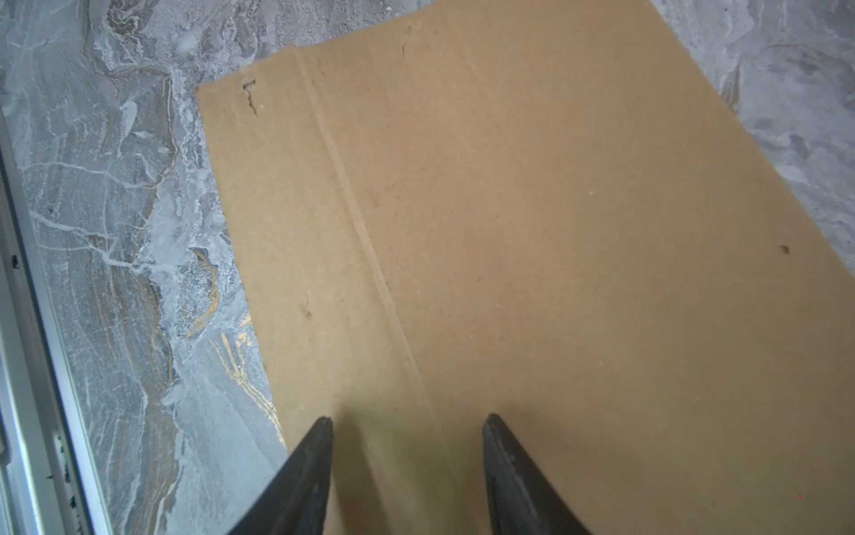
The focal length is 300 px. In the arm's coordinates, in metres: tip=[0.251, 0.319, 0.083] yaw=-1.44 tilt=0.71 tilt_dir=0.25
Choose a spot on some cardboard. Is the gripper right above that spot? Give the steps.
Cardboard: pixel (523, 235)
Spot straight below the gripper: (405, 424)
Offset right in the image ≈ 0.047 m
Offset up in the image ≈ 0.062 m
Image right, in the arm's axes = (cos(yaw), sin(yaw)) = (cos(-1.44), sin(-1.44)) = (0.130, -0.991)
Image up, in the arm's axes = (-sin(yaw), cos(yaw)) = (0.991, 0.130)
Move = offset right × image right + offset up × image up = 0.047 × (0.130, -0.991) + 0.062 × (0.991, 0.130) = (0.068, -0.039) m
Goal = tip + move = (0.251, 0.319) + (0.068, -0.039) = (0.319, 0.280) m
Length of the move = √(0.068² + (-0.039)²) = 0.078 m
Lined up (within 0.02 m)? 0.078 ≥ 0.02, so no
